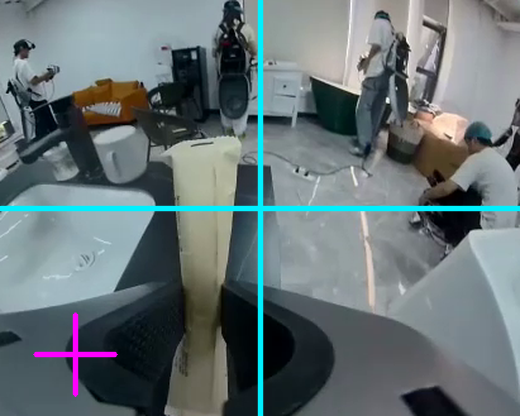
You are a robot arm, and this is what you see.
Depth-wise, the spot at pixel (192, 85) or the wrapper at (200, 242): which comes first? That would be the wrapper at (200, 242).
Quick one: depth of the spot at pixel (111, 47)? Close to 1.74 meters.
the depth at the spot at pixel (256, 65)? The camera is 1.87 meters from the spot at pixel (256, 65).
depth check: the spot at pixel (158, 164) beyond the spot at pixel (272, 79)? No
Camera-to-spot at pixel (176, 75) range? 1.99 meters, roughly.
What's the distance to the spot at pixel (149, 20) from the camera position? 1.64 meters or so.
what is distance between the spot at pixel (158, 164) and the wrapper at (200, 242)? They're about 0.35 meters apart.
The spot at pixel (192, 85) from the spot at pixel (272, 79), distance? Best guess: 1.05 meters.
